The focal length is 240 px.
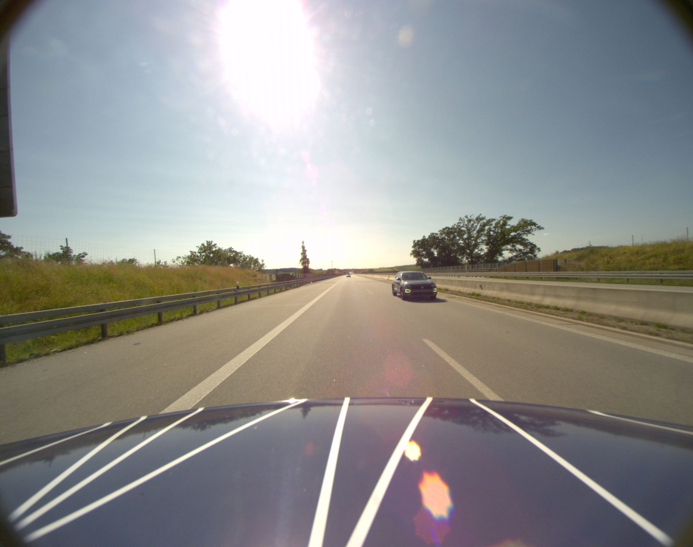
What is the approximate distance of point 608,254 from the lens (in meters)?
24.8

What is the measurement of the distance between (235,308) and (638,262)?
32.1 m

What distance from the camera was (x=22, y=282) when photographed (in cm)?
856

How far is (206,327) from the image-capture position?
8072 millimetres

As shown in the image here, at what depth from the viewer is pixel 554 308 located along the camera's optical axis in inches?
326

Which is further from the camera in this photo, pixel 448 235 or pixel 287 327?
pixel 448 235

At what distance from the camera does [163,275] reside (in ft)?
51.8

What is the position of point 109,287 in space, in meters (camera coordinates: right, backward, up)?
(-11.43, -11.68, -0.56)

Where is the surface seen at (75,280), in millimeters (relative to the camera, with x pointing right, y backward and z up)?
(-11980, -10701, -178)

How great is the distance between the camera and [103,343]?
6638 millimetres

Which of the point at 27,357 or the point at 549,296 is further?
the point at 549,296

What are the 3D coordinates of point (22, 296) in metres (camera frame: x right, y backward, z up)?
(-11.25, -8.41, -0.70)

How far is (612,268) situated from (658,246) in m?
3.43

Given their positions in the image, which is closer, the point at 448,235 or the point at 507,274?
the point at 507,274

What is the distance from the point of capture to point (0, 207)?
22.1 feet

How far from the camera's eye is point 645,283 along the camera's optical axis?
16748 mm

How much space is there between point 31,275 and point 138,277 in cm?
411

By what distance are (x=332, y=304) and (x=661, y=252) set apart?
28172mm

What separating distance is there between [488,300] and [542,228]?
193 ft

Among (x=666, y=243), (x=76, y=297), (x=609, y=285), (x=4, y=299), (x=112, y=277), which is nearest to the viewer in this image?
(x=4, y=299)

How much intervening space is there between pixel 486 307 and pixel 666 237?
84.0 ft

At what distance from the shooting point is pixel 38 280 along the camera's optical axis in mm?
9324

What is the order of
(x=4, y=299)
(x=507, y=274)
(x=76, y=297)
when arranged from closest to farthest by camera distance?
(x=4, y=299) < (x=76, y=297) < (x=507, y=274)
